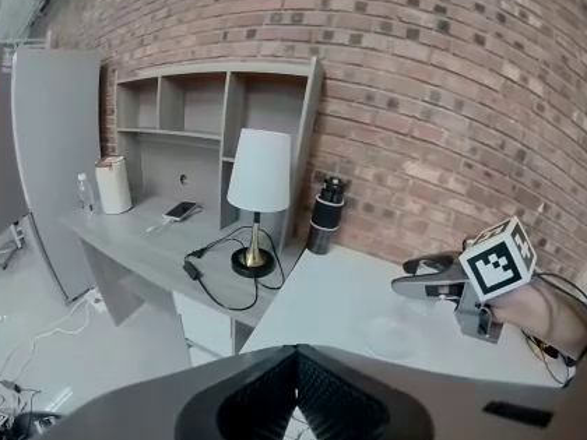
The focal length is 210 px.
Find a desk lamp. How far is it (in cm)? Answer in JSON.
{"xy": [260, 178], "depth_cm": 45.4}
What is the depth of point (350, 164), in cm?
66.9
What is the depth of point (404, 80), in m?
0.50
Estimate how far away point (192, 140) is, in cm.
79.0
